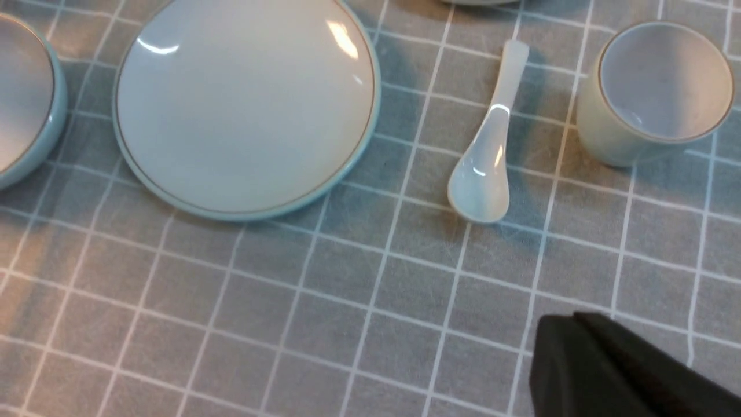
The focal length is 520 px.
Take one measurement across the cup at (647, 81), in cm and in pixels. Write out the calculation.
Physical span ≈ 7.5 cm
Endpoints: (630, 26), (671, 152)
Span in pixels = √((671 − 630)² + (152 − 26)²) = 133 px
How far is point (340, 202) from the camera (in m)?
0.36
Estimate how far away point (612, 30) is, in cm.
38.4
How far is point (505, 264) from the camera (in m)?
0.34
